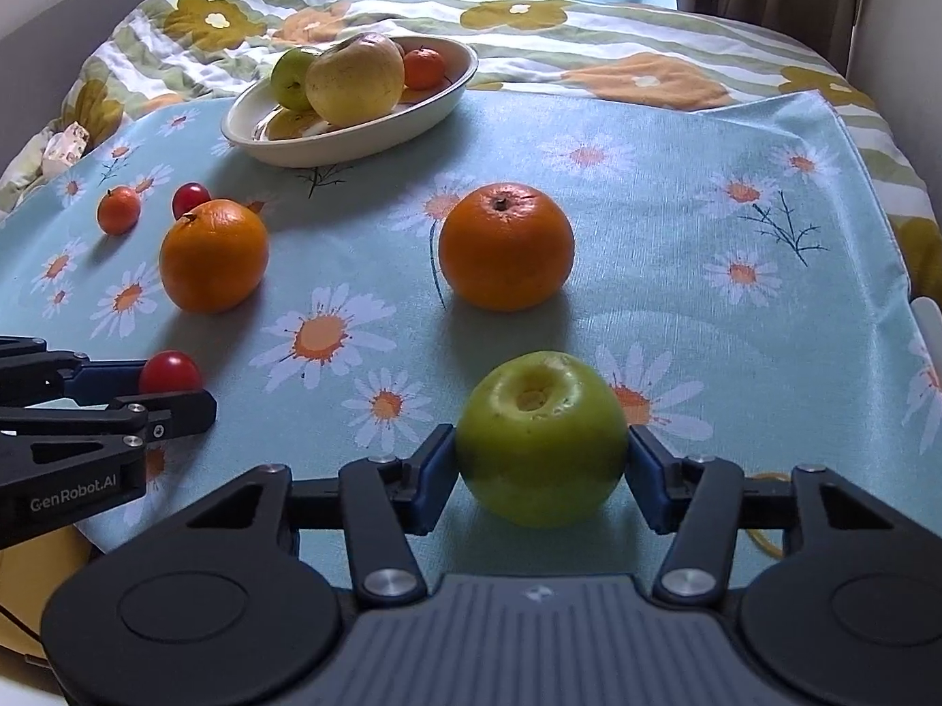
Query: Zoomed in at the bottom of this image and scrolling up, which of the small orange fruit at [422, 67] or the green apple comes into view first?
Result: The green apple
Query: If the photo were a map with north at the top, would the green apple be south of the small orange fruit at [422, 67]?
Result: Yes
